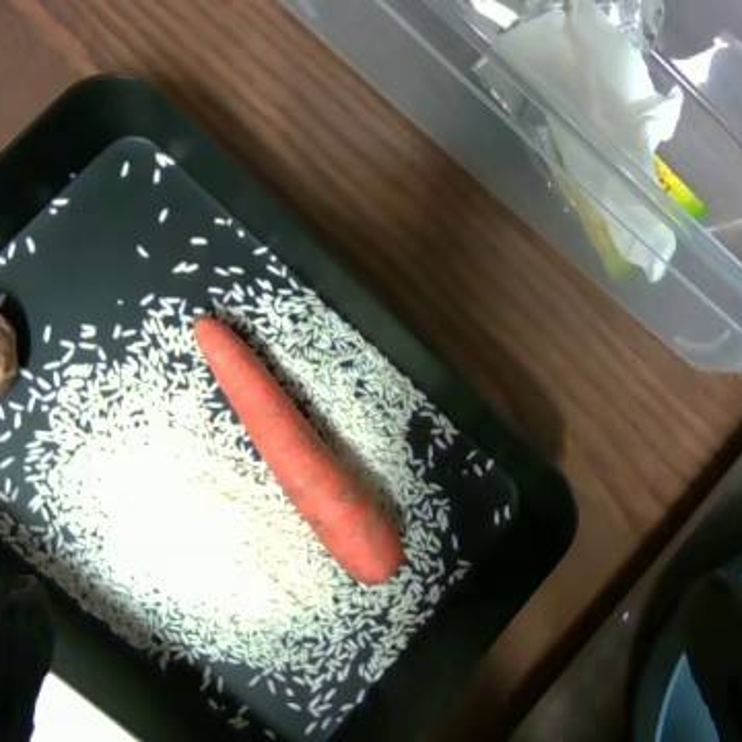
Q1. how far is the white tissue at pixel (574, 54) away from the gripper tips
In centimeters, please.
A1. 27.1 cm.

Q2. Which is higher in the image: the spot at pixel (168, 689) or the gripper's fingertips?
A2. The gripper's fingertips.

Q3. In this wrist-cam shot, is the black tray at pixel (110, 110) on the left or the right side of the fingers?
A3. Left.

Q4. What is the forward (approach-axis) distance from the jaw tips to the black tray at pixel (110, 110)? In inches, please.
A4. 8.6 in.

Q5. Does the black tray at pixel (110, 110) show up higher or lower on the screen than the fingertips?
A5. Higher.

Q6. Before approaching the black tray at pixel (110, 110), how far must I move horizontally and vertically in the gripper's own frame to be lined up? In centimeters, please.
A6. Left 10.5 cm and up 4.9 cm.

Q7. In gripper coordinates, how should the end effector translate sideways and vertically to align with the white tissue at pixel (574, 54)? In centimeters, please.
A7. Right 8.8 cm and up 6.9 cm.

